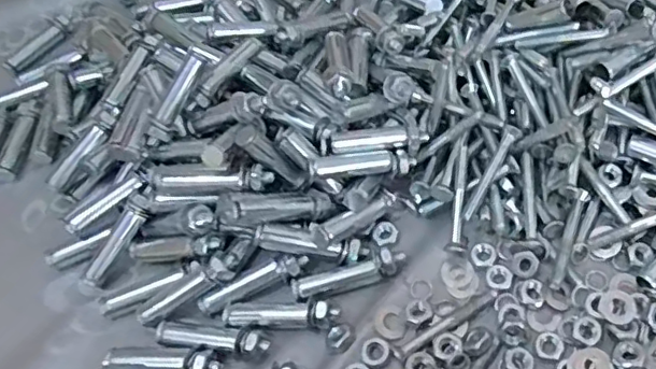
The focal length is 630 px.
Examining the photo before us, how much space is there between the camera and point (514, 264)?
0.30 meters

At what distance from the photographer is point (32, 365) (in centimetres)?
33.9

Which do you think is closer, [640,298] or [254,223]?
[640,298]

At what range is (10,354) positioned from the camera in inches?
13.62

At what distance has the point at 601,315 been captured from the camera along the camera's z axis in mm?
274

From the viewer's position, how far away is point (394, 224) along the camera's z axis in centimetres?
33.3

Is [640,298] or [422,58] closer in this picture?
[640,298]

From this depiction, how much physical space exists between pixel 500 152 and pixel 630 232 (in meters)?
0.08

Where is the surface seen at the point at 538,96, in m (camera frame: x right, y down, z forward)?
(0.118, -0.049, 0.332)

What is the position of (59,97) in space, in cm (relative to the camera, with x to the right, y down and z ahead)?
(-15.7, -5.5, 42.4)

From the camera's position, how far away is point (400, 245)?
32.7 centimetres

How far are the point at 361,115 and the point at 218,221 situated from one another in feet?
0.29

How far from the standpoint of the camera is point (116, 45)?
43.5 centimetres

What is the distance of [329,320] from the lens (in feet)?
1.00

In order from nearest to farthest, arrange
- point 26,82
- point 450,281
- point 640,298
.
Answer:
point 640,298
point 450,281
point 26,82

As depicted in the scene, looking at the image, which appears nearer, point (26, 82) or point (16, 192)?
point (16, 192)

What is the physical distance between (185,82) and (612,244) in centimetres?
23.7

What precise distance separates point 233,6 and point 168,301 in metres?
0.20

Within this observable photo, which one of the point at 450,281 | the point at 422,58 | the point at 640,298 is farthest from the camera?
the point at 422,58

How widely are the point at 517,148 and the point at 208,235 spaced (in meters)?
0.16

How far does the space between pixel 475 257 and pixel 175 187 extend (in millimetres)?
154

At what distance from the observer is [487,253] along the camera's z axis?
12.15 inches

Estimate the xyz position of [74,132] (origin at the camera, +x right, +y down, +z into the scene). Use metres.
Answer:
(-0.142, -0.031, 0.404)
